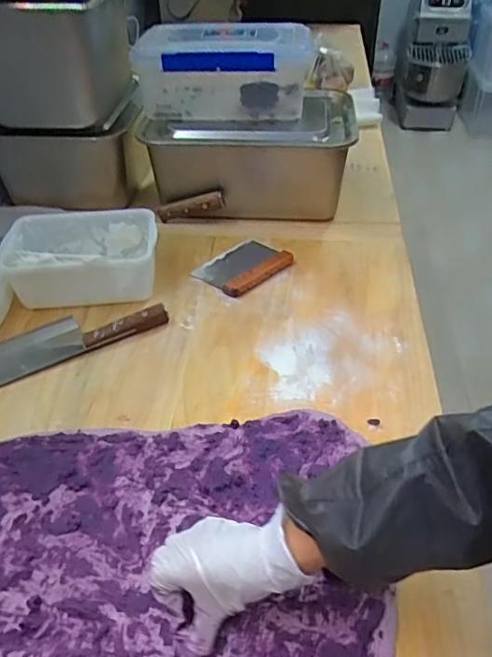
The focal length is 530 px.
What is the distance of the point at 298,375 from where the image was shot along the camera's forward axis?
71.0 cm

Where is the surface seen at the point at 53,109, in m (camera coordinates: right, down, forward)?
(-0.333, -0.378, 0.963)

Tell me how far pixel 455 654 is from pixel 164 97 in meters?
1.095

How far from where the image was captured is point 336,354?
0.744 m

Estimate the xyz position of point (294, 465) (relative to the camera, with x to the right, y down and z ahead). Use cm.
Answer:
(5.5, 15.6, 58.6)

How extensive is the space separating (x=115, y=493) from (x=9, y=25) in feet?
2.428

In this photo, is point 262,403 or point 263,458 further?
point 262,403

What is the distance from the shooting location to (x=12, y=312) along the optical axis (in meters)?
0.828

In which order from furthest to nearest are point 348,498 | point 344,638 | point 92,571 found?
point 92,571, point 344,638, point 348,498

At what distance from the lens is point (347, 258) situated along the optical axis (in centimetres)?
92.1

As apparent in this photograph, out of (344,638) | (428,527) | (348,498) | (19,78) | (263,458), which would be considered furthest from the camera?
(19,78)

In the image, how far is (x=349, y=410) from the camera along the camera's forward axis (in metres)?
0.661

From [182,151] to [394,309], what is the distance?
46.3 cm

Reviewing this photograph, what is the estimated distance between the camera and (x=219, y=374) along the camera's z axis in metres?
0.724

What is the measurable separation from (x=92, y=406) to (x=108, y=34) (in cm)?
68.4

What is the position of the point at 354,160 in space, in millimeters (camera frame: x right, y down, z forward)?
(244, -375, 1223)

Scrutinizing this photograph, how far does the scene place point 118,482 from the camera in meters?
0.578

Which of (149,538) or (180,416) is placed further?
(180,416)

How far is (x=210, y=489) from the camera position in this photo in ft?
1.846

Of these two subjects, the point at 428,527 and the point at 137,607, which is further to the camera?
the point at 137,607

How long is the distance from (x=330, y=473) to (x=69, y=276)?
0.538 m

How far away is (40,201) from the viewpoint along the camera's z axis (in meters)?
1.106

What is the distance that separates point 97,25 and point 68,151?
0.699 ft
